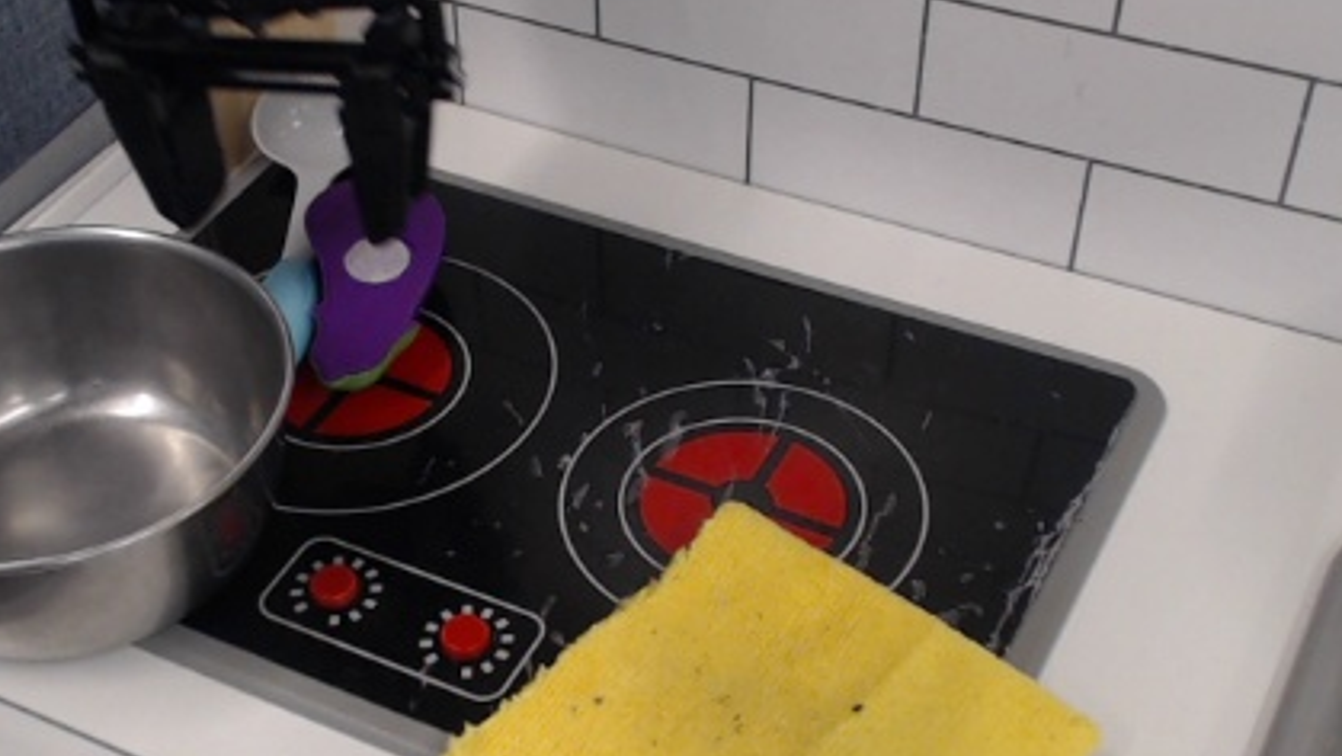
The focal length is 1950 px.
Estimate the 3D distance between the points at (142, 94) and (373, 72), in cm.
6.3
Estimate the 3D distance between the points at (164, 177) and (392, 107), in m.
0.071
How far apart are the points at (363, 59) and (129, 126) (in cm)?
6.8
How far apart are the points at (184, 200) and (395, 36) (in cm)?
8.0
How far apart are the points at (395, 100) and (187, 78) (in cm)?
5.9
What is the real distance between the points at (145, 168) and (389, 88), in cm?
7.6
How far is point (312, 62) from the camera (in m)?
0.476
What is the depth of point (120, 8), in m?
0.489
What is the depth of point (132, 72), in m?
0.480
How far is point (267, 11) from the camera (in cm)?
46.2
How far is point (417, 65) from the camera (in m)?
0.469
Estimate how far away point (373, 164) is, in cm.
48.1
